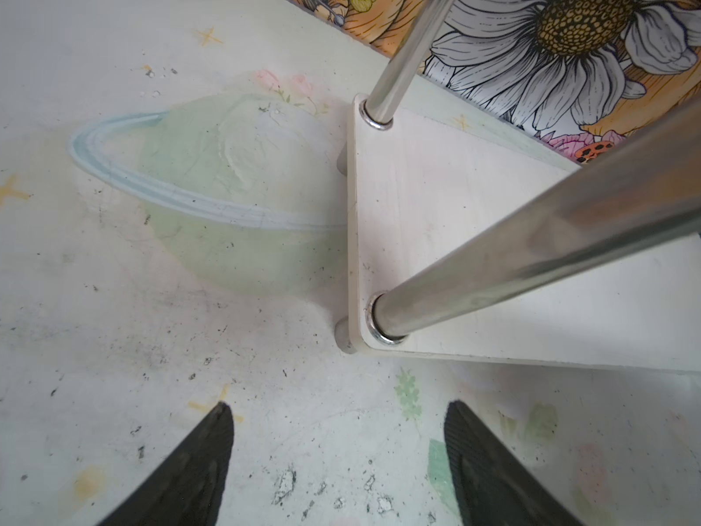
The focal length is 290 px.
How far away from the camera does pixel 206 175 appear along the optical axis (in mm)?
235

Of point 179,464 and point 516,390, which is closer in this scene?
point 179,464

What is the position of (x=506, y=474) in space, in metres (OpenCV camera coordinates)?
(0.035, 0.044, 0.069)

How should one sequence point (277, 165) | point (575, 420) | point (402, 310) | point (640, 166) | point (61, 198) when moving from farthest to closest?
point (575, 420) → point (277, 165) → point (61, 198) → point (402, 310) → point (640, 166)

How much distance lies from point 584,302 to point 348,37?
0.394 meters

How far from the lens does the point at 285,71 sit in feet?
1.030

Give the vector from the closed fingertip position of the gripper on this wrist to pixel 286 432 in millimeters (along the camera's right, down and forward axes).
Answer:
(-38, 55, 99)

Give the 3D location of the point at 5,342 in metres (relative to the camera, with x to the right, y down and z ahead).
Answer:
(-0.187, 0.041, 0.155)

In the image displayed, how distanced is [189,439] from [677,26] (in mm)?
623

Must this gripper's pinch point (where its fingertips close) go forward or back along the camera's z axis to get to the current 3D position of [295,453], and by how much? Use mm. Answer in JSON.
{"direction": "forward", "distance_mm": 97}

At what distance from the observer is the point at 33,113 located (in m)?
0.199

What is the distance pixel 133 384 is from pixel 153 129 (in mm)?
180

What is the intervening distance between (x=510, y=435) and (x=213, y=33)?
456 mm

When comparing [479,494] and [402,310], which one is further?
[402,310]

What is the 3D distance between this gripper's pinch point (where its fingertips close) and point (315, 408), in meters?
0.122

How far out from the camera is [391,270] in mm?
192

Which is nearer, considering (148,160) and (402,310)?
(402,310)

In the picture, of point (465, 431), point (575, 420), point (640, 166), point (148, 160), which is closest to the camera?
point (640, 166)

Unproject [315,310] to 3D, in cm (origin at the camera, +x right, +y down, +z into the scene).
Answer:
(-2.8, 3.4, 23.1)

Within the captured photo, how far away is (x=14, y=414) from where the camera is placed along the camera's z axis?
148 mm

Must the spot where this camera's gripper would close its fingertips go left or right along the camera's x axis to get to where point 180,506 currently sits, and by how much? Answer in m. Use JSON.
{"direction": "left", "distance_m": 0.035}

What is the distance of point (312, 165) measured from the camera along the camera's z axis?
0.281 metres

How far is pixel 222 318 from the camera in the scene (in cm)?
20.3

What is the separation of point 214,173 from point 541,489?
0.257 meters

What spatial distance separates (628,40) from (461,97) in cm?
20.6

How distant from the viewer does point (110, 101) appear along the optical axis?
0.736 feet

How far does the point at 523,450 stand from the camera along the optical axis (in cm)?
26.2
